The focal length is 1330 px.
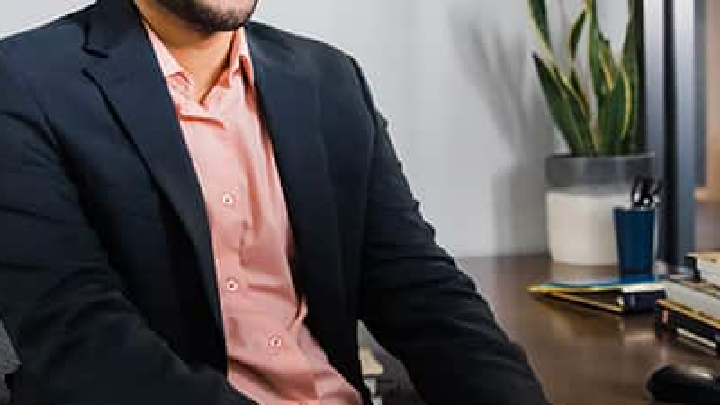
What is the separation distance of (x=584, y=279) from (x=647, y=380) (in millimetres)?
778

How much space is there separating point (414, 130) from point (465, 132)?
11 centimetres

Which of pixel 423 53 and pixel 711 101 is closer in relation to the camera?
pixel 423 53

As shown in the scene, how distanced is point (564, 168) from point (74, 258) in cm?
135

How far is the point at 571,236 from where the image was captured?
2.57m

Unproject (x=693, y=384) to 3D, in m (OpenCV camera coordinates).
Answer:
(0.37, 0.20, 1.45)

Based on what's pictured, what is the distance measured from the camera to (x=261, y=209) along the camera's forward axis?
5.42 feet

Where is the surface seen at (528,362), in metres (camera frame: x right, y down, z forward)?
(0.20, 0.19, 1.62)

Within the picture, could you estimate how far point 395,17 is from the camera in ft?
8.94

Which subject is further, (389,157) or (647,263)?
(647,263)

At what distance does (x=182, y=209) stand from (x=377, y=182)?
32cm

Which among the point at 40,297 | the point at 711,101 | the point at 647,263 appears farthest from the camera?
the point at 711,101

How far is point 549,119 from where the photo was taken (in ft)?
9.22

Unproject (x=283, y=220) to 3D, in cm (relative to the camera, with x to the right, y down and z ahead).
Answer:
(-10, 2, 167)

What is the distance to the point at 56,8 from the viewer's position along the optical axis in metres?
2.66

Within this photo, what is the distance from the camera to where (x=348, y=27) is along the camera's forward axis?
107 inches

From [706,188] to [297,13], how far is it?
1106mm

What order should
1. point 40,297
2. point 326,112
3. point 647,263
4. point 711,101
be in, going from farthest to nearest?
point 711,101 > point 647,263 > point 326,112 > point 40,297

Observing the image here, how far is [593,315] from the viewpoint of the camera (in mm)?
2069

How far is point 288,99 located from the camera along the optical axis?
1.69 metres

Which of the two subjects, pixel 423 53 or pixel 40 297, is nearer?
pixel 40 297

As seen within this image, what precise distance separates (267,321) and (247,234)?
110mm

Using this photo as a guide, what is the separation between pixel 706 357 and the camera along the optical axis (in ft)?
5.55
